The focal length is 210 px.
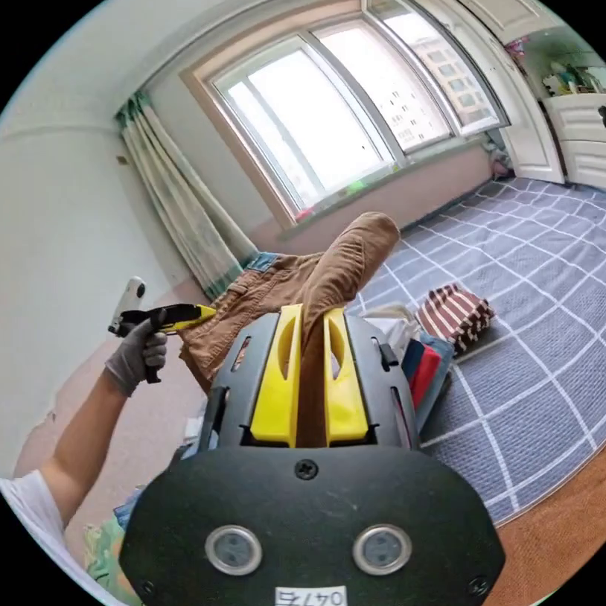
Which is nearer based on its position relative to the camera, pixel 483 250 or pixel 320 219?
pixel 483 250

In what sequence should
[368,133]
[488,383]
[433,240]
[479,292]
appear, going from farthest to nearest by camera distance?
[368,133] → [433,240] → [479,292] → [488,383]

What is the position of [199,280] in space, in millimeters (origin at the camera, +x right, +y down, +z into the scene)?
(-799, -177, 1508)

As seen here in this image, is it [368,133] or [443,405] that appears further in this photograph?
[368,133]

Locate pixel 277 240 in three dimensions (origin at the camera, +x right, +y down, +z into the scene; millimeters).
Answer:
(-200, -474, 1565)

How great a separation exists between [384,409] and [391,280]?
1.014 m

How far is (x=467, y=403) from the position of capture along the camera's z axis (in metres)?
0.340

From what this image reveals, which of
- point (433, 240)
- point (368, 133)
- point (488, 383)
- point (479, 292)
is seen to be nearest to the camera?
point (488, 383)

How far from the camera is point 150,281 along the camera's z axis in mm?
1167

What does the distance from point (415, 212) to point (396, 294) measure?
0.918 metres

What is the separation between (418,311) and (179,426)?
4.156ft

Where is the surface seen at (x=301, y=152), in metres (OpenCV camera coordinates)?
(-0.034, -1.289, 1.542)

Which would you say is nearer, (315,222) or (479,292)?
(479,292)

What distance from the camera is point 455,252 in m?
0.826

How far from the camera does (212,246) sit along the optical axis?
1.357 metres

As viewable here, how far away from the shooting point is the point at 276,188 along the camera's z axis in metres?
1.509

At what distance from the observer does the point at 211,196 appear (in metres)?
1.290

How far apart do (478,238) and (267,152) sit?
1.701m

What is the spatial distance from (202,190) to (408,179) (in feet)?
4.765

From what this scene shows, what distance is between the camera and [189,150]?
1.294 metres

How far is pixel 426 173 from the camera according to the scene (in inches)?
47.42

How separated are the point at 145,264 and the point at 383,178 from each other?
172.4 centimetres

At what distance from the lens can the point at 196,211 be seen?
4.193ft
